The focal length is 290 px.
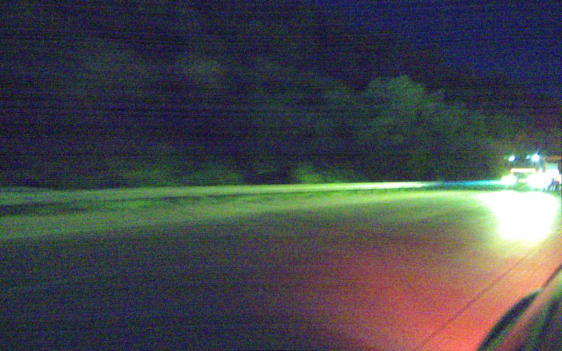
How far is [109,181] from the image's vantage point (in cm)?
1242

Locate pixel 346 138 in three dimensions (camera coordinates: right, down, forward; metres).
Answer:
(6.14, -2.88, 25.89)

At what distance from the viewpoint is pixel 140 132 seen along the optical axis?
13722 millimetres

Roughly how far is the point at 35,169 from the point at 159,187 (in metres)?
4.51

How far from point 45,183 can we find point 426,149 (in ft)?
97.7

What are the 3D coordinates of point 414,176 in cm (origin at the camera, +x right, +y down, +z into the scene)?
(1433, 41, 3024)

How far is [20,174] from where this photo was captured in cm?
1079

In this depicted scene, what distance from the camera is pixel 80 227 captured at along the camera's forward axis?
7456 mm

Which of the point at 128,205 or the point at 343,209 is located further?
the point at 128,205

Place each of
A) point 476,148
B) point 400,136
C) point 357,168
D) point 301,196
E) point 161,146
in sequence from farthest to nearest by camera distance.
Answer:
point 476,148, point 400,136, point 357,168, point 301,196, point 161,146

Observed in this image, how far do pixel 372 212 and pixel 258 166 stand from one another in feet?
31.4

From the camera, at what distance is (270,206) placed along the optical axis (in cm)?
1237

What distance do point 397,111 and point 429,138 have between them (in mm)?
6173

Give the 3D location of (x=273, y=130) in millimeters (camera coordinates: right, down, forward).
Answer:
(-244, -2848, 20695)

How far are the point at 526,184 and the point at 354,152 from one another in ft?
55.4

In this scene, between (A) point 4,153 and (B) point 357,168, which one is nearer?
(A) point 4,153

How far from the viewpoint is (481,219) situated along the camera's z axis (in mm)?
9578

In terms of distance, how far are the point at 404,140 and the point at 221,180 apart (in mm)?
18029

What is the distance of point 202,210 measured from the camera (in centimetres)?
1064

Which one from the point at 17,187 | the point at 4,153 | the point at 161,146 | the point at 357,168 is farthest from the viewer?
the point at 357,168

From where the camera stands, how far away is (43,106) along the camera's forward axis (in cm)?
1298

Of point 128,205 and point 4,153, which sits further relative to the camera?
point 128,205

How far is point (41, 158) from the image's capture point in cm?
1079
